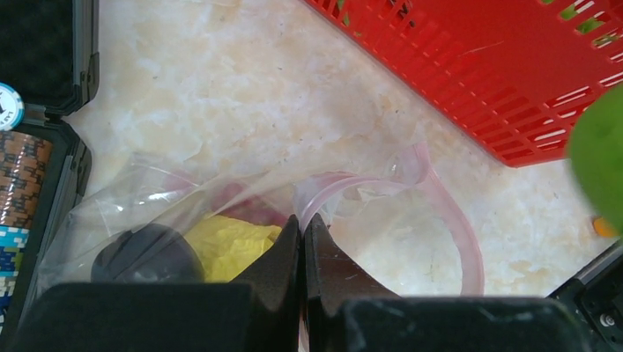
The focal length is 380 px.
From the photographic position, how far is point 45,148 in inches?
11.26

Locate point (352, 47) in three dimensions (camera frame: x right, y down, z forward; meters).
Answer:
(0.048, -0.151, 0.445)

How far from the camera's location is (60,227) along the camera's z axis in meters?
0.29

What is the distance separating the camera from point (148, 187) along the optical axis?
35.0cm

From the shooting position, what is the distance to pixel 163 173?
1.171 feet

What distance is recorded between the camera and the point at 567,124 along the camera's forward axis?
0.34m

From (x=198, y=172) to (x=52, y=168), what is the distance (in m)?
0.12

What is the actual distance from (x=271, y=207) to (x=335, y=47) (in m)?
0.20

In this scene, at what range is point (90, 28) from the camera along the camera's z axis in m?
0.29

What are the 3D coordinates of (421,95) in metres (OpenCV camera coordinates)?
(0.128, -0.094, 0.444)

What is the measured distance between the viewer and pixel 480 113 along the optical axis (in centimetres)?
40.1

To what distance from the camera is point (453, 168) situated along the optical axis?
0.44 meters

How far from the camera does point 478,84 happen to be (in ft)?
1.22

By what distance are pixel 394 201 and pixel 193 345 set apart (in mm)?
391

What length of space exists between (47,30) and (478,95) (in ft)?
1.27

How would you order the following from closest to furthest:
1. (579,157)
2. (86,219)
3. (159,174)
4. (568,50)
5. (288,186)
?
1. (579,157)
2. (568,50)
3. (86,219)
4. (159,174)
5. (288,186)

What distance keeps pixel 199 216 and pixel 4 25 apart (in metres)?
0.21

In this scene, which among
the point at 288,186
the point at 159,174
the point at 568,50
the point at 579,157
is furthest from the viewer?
the point at 288,186

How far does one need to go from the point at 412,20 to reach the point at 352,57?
96 millimetres

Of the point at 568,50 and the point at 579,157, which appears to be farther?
the point at 568,50

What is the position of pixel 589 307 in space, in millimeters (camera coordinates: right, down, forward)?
(309, 146, 423)

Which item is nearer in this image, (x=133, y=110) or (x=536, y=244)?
(x=133, y=110)
